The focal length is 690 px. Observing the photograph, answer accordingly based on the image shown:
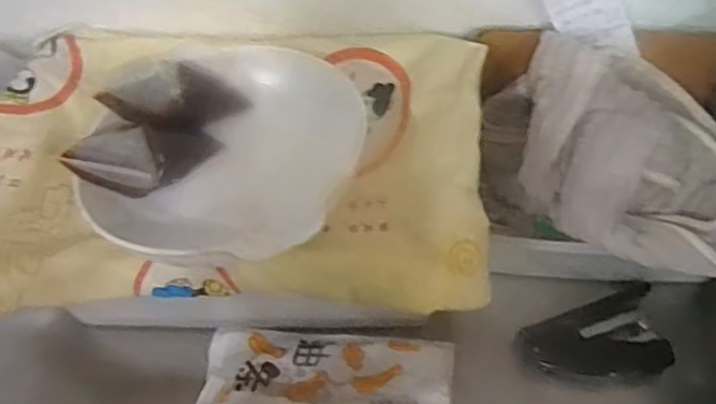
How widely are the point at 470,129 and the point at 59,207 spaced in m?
0.33

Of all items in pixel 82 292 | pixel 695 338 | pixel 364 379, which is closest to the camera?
pixel 82 292

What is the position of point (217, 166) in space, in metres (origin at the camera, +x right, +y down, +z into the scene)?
(-0.112, -0.029, 0.554)

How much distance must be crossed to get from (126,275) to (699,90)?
0.51 meters

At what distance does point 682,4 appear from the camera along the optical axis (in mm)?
555

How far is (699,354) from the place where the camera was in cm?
63.5

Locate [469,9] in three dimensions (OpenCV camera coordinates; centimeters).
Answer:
(9.4, -16.2, 58.0)

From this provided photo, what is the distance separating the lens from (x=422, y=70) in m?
0.58

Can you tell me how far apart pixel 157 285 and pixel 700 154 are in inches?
17.59

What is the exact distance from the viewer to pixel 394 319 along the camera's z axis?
2.010 ft

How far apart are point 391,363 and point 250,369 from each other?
0.391 ft

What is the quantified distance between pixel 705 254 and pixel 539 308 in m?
0.15

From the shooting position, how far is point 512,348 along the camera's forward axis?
61.6 cm

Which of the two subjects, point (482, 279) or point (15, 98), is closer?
point (482, 279)

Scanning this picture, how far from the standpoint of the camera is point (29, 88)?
57.7cm

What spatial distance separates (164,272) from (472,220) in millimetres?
228

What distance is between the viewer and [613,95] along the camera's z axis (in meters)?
0.57

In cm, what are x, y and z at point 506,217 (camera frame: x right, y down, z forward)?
(13.3, 1.4, 61.6)

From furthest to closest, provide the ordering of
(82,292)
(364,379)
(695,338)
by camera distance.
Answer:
(695,338), (364,379), (82,292)

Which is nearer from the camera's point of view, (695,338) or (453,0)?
(453,0)

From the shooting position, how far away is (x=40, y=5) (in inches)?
23.31

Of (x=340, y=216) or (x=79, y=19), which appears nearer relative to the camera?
(x=340, y=216)

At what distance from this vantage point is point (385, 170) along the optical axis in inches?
22.08
